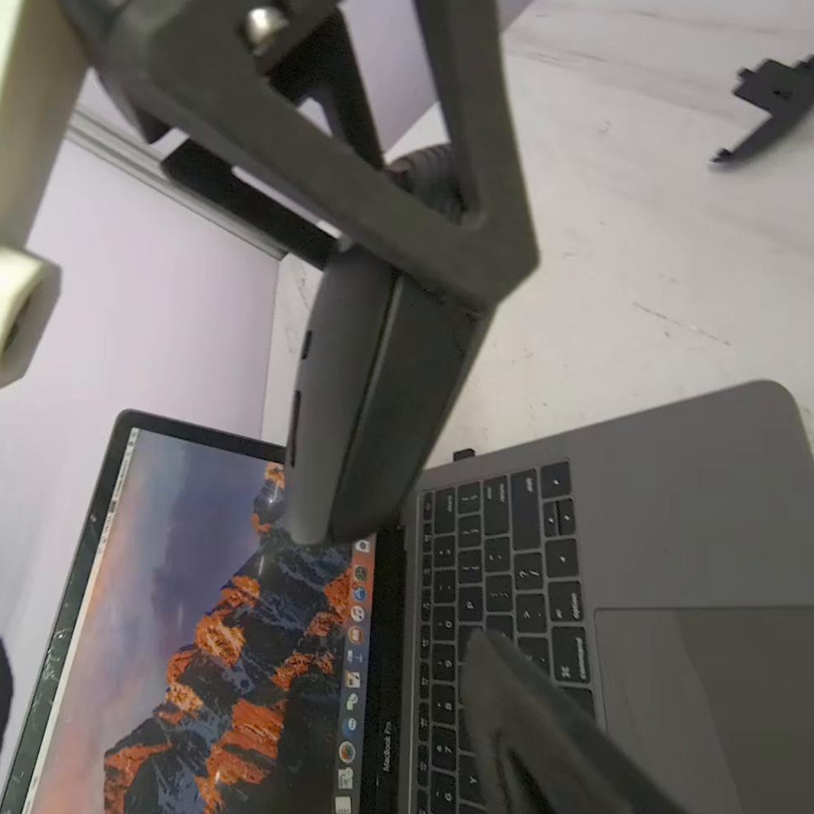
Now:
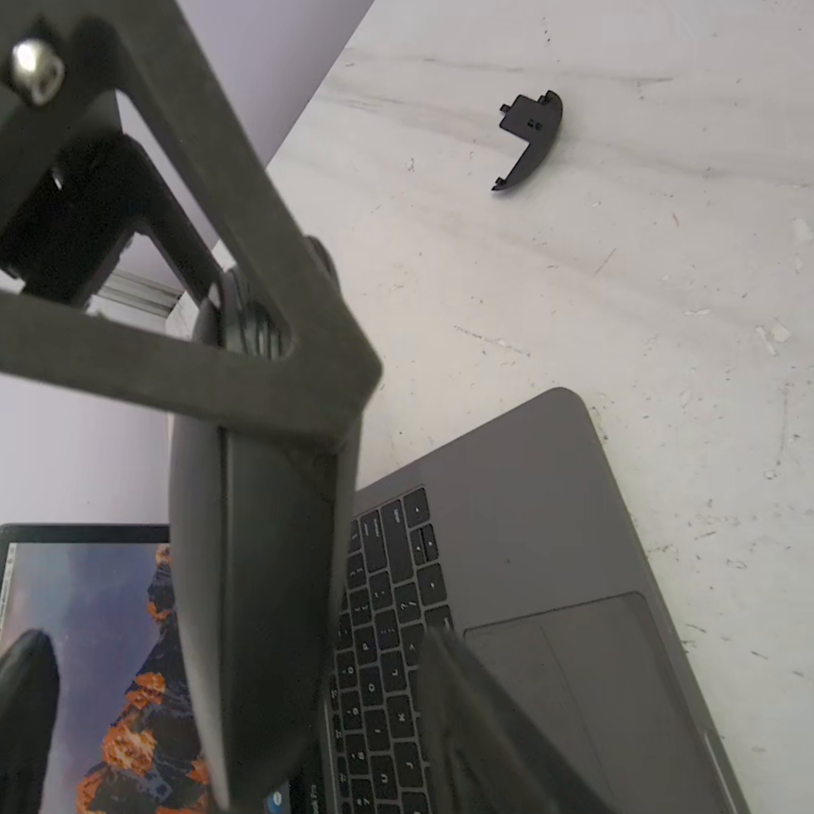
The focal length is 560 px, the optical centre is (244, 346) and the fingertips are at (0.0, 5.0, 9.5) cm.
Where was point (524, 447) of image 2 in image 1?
[709, 435]
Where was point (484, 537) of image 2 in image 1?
[637, 521]
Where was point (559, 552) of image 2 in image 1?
[734, 550]
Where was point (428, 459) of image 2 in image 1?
[577, 433]
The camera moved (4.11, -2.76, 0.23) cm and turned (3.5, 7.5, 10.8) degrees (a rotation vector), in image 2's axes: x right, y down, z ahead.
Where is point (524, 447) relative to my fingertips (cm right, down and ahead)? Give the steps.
In image 1: (709, 435)
Lens distortion: small
Corrected for the turn = (709, 435) rotated by (-3.5, -7.5, -10.8) degrees = (610, 385)
Disparity in x = 610 − 524 = 86 px
Pixels from centre = 610 − 244 = 366 px
Depth = (focal length × move right − pixels from centre × move ahead) ÷ disparity = (560 × 4.11 − 366 × 0.23) ÷ 86 = (2301.6 − 84.18) ÷ 86 = 2217.42 ÷ 86 = 25.8 cm
Right of the camera ≈ 12.9 cm
Down from the camera ≈ 4.4 cm
From the fingertips = (right, down, depth) − fingertips = (12.9, 4.4, 25.8) − (0.0, 5.0, 9.5) = (12.9, -0.6, 16.3) cm
Would the fingertips close on that exact spot? no
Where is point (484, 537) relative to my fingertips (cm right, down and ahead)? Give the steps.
In image 1: (637, 521)
Lens distortion: small
Corrected for the turn = (637, 521) rotated by (-3.5, -7.5, -10.8) degrees = (568, 477)
Disparity in x = 568 − 484 = 84 px
Pixels from centre = 568 − 244 = 324 px
Depth = (focal length × move right − pixels from centre × move ahead) ÷ disparity = (560 × 4.11 − 324 × 0.23) ÷ 84 = (2301.6 − 74.52) ÷ 84 = 2227.08 ÷ 84 = 26.5 cm
Right of the camera ≈ 11.4 cm
Down from the camera ≈ 8.5 cm
From the fingertips = (right, down, depth) − fingertips = (11.4, 8.5, 26.5) − (0.0, 5.0, 9.5) = (11.4, 3.5, 17.0) cm
Would the fingertips close on that exact spot? no
